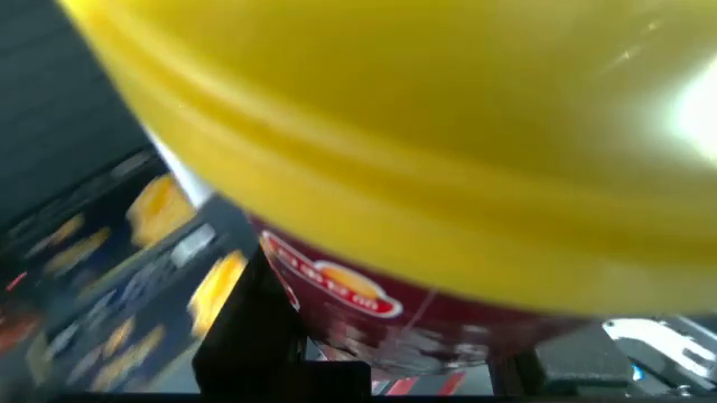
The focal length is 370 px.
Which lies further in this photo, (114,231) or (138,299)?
(114,231)

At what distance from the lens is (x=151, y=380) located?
34.4cm

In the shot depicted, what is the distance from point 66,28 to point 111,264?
0.807 feet

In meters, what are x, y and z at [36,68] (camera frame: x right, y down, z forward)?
(-0.274, -0.118, 0.318)

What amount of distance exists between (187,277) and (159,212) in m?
0.155

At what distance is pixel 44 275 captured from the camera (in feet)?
1.236

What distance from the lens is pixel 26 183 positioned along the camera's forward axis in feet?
1.163

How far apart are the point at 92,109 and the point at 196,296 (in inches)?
8.38

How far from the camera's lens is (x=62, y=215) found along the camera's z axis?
0.363 metres

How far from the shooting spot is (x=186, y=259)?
312 millimetres

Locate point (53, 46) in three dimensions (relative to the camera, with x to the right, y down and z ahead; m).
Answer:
(-0.260, -0.137, 0.318)

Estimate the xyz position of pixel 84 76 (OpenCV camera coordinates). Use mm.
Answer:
(-254, -121, 345)

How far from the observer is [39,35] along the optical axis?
1.011 feet

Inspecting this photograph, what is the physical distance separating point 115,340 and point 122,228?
0.522 ft

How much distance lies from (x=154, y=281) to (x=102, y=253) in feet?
0.514

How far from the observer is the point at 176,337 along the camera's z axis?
340 millimetres

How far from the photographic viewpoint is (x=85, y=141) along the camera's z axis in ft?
1.227

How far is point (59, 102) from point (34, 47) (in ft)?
0.159

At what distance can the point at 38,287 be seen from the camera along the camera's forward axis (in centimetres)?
38.0
